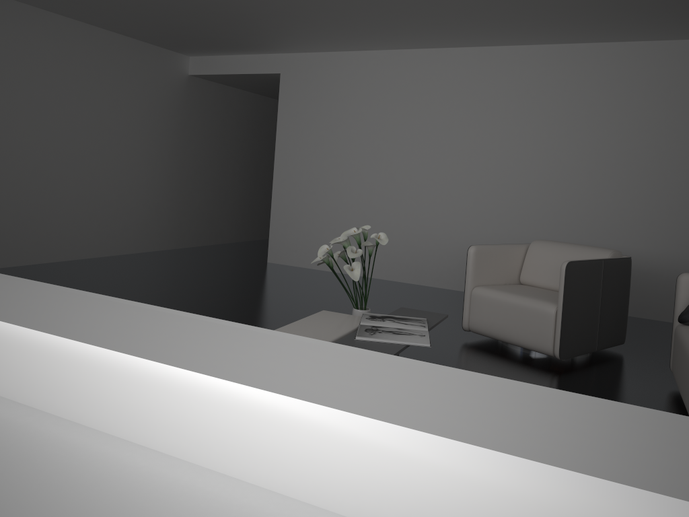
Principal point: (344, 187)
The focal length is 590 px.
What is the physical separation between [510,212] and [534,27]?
5.85 feet

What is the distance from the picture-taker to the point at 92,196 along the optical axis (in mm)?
6448

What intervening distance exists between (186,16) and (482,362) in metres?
4.11

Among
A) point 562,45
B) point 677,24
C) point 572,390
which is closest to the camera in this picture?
point 572,390

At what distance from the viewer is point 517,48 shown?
5861mm

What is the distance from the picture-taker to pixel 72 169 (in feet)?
20.3

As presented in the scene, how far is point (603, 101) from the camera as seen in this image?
5514mm

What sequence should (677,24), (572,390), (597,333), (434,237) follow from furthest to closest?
(434,237)
(677,24)
(597,333)
(572,390)

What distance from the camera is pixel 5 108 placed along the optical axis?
550 centimetres

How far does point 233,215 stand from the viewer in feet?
28.7

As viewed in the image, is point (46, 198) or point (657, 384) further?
point (46, 198)

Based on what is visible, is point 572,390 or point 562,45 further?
point 562,45

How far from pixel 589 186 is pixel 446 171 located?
138 cm

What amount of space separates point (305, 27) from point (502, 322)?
3.36 meters

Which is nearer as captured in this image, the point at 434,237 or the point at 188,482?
the point at 188,482

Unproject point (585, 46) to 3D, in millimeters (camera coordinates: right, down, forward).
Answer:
(2270, -1333, 5591)

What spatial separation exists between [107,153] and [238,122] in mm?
2439

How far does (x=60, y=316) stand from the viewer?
51 cm

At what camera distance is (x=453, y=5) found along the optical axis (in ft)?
15.4

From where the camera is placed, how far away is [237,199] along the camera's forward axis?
8.82m

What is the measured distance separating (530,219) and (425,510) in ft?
18.8

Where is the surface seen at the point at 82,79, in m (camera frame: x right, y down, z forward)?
(-2.75, -1.14, 6.23)

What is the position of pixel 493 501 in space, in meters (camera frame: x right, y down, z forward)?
(0.08, 0.16, 0.31)
